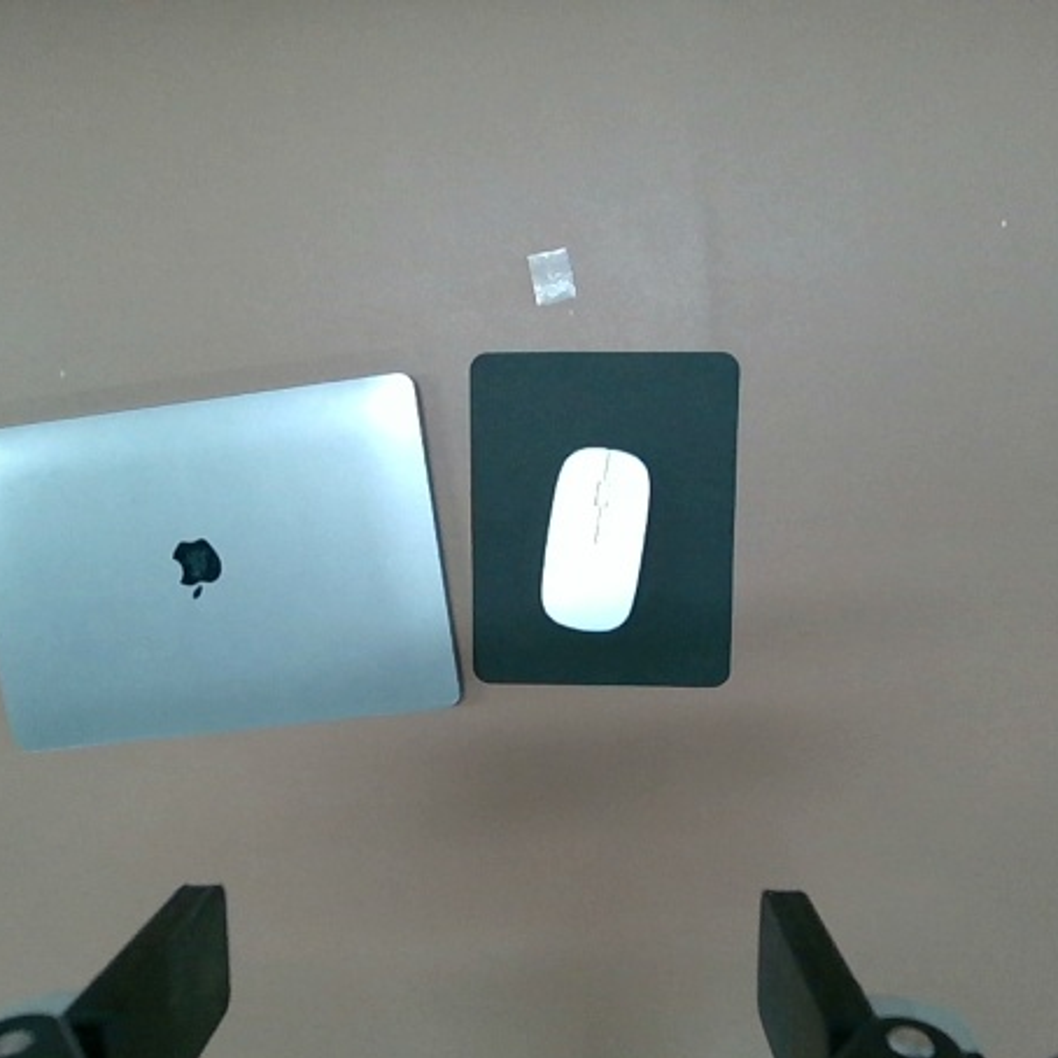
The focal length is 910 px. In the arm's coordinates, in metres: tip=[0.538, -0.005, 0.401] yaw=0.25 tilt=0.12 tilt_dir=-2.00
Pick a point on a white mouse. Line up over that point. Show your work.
White mouse: pixel (600, 511)
Going straight down, the gripper lands at: (583, 553)
Error right in the image: about 0.011 m
Error up in the image: about 0.025 m
Image right, in the arm's axes = (cos(yaw), sin(yaw)) = (cos(0.25), sin(0.25)) = (0.969, 0.247)
Image up, in the arm's axes = (-sin(yaw), cos(yaw)) = (-0.247, 0.969)
Move = error right * image right + error up * image up = 0.011 * (0.969, 0.247) + 0.025 * (-0.247, 0.969) = (0.004, 0.027) m
Target = tip + move = (0.538, -0.005) + (0.004, 0.027) = (0.542, 0.022) m
Length of the move = sqrt(0.004^2 + 0.027^2) = 0.027 m
Lined up before the move (within 0.02 m)? 0.027 >= 0.02, so no
